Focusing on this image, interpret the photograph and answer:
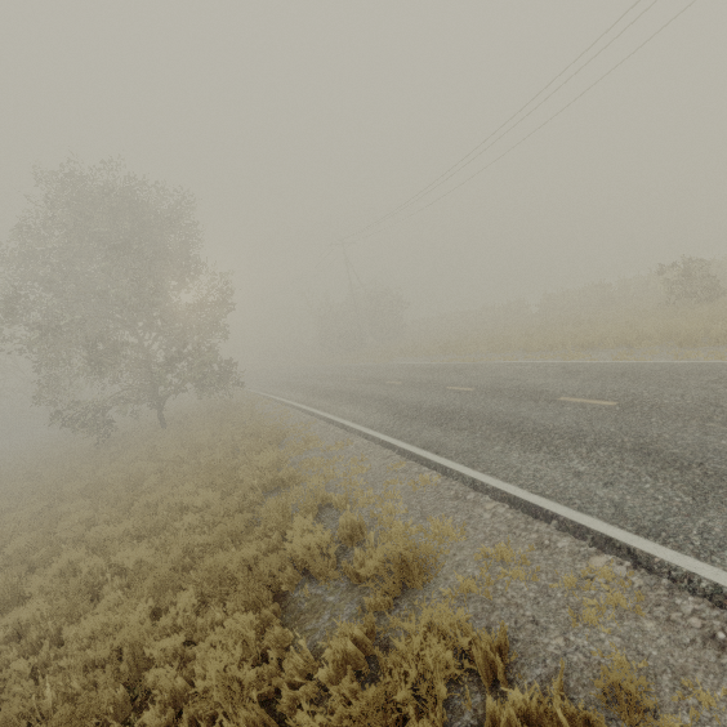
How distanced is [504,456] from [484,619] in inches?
147

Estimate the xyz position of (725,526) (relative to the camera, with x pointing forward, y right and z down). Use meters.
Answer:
(4.39, 3.97, 1.79)

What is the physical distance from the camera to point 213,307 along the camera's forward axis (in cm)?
2270

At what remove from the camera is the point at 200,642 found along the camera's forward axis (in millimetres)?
5162

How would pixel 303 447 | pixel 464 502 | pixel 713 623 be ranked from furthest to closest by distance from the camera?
1. pixel 303 447
2. pixel 464 502
3. pixel 713 623

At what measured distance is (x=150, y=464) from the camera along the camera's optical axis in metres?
15.8

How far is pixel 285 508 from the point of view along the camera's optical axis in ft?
25.0

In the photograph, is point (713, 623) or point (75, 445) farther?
point (75, 445)

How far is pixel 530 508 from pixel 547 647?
7.64 feet

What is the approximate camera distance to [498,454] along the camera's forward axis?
7.94 metres

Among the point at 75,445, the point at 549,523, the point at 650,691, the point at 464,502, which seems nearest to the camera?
the point at 650,691

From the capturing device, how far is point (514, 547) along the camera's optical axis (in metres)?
5.43

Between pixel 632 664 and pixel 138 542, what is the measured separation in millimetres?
9542

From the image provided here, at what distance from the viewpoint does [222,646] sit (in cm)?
498

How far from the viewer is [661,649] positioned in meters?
3.53

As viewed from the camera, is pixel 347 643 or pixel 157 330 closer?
pixel 347 643

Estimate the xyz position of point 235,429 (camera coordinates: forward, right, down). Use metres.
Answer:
(18.34, -5.56, 2.91)

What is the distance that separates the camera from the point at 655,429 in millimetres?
6900

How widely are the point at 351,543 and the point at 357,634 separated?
2286 millimetres

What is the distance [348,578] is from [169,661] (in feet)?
7.61

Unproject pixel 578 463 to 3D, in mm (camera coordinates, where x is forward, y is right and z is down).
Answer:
(6654, 3530, 1643)

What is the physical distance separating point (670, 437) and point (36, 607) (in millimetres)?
10628

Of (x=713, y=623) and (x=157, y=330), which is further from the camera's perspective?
(x=157, y=330)
